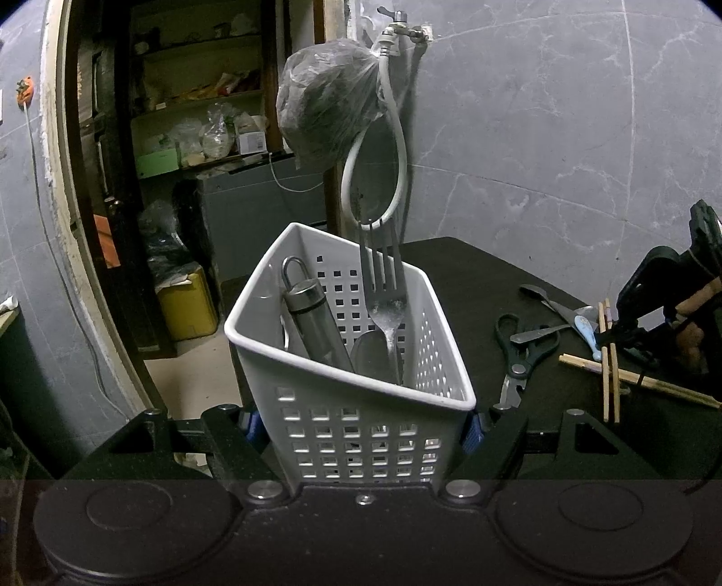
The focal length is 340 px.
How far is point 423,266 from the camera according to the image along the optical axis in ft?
1.891

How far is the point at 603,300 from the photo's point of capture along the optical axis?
0.413 meters

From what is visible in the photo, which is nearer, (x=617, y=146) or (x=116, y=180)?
(x=617, y=146)

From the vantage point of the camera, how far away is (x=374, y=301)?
203 mm

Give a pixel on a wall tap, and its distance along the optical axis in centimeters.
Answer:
(399,25), 51.8 centimeters

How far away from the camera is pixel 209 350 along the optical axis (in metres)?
1.599

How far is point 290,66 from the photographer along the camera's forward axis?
0.543m

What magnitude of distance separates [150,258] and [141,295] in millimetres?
187

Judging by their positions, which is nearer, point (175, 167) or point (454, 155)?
point (454, 155)

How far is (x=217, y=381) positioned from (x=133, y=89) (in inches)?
66.13

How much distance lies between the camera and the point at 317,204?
114.9 centimetres

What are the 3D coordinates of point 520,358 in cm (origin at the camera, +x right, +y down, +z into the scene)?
(17.2, 5.4, 34.1)

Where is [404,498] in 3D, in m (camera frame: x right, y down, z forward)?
(0.007, 0.035, 0.056)

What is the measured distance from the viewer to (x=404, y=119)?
74.4 cm

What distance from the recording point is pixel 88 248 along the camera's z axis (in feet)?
2.070

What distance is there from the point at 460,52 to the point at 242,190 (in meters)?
0.813

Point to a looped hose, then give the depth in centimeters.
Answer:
[374,180], 83.4 centimeters

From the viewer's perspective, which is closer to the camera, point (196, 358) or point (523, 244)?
point (523, 244)

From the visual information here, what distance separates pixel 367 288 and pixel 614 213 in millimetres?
398
